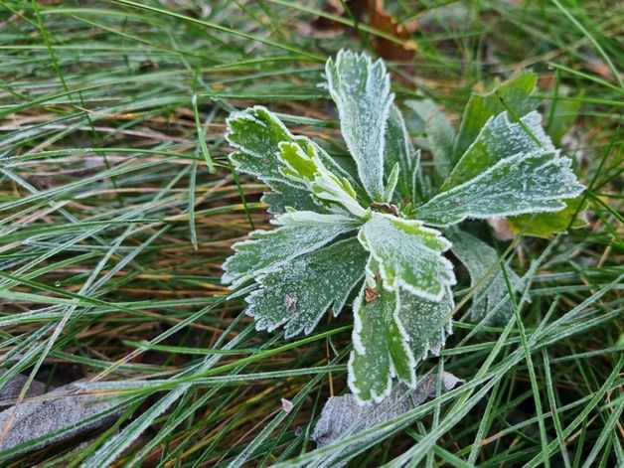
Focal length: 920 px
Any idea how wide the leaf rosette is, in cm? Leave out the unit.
11.4
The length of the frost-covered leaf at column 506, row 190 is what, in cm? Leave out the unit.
5.3
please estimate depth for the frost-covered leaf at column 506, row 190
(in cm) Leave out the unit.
30.5
